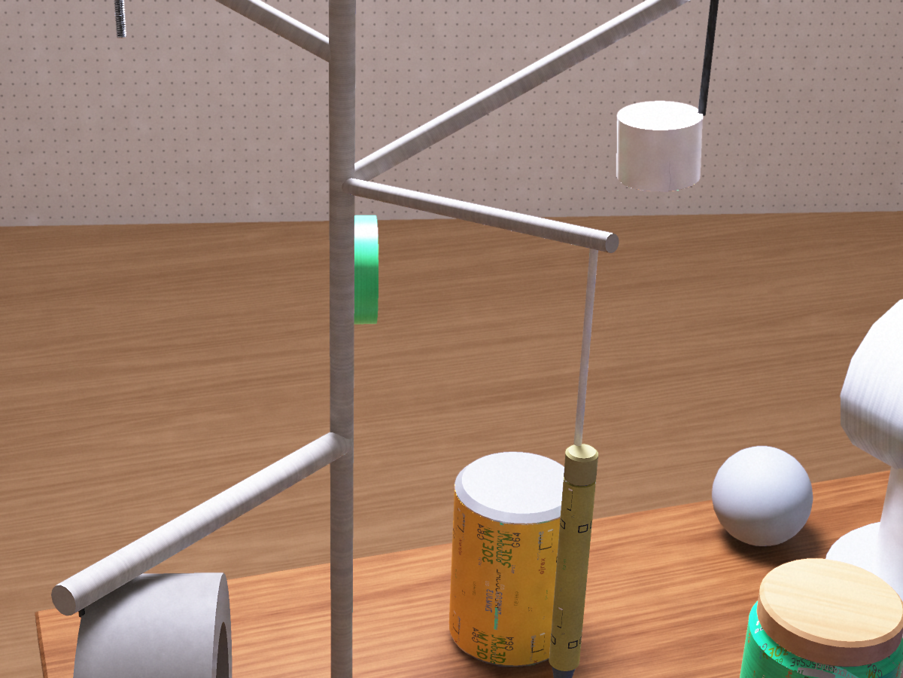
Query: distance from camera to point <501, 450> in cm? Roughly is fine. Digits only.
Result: 252
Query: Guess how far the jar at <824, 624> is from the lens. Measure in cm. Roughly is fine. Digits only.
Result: 72
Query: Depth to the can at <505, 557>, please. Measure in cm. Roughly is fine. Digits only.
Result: 87
